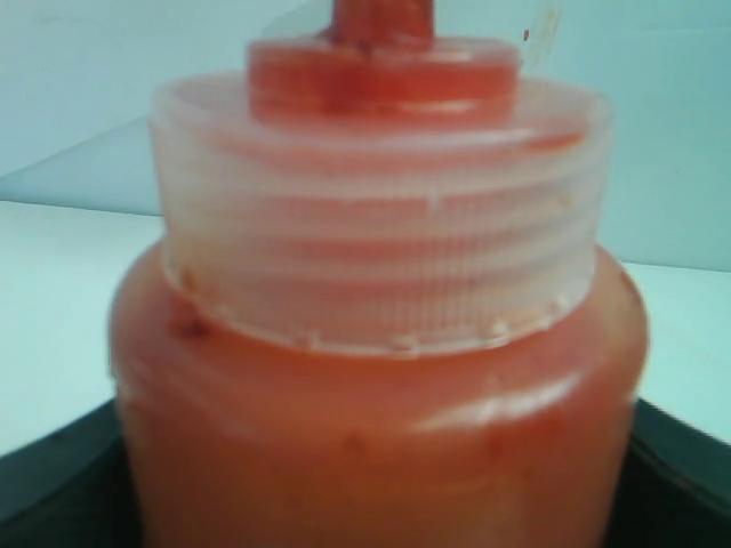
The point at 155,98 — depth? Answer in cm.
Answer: The distance from the camera to the point at 155,98 is 42 cm.
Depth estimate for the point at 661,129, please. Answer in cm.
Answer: From the viewpoint of this photo, the point at 661,129 is 38 cm away.
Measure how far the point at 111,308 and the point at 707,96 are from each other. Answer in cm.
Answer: The 3D distance between the point at 111,308 and the point at 707,96 comes to 39 cm.
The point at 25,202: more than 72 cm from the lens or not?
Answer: no
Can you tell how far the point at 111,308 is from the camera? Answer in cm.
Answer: The point at 111,308 has a depth from the camera of 34 cm.
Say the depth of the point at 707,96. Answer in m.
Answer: In this image, the depth of the point at 707,96 is roughly 0.36 m.
